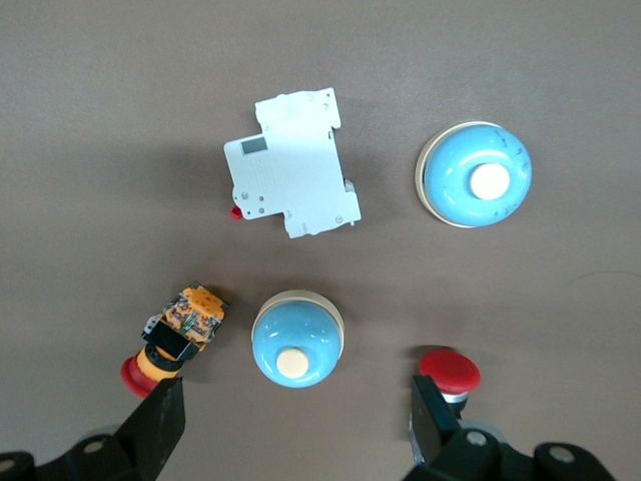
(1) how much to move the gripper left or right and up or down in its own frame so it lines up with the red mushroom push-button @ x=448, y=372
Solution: right by 9.2 centimetres / down by 3.3 centimetres
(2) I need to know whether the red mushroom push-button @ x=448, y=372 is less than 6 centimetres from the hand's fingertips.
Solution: nope
